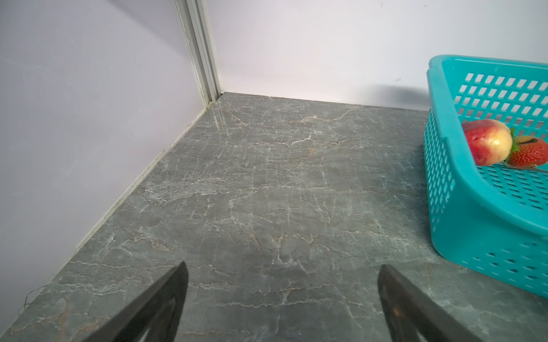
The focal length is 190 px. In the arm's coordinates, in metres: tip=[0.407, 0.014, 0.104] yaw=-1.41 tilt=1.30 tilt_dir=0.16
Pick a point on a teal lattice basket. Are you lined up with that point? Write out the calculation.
Teal lattice basket: pixel (488, 203)
Going straight down, the gripper lands at: (277, 325)
Gap right in the picture ≈ 0.116 m
Gap up in the picture ≈ 0.029 m
Picture right, in the arm's axes = (cos(yaw), sin(yaw)) = (cos(-1.41), sin(-1.41)) = (0.160, -0.987)
Picture up, in the arm's axes = (-sin(yaw), cos(yaw)) = (0.987, 0.160)
Move = gap right × picture right + gap up × picture up = 0.116 × (0.160, -0.987) + 0.029 × (0.987, 0.160) = (0.047, -0.110) m
Target = tip + move = (0.407, 0.014) + (0.047, -0.110) = (0.454, -0.096) m
Distance to move = √(0.047² + (-0.110)²) = 0.120 m
Lined up (within 0.02 m)? 0.120 ≥ 0.02, so no
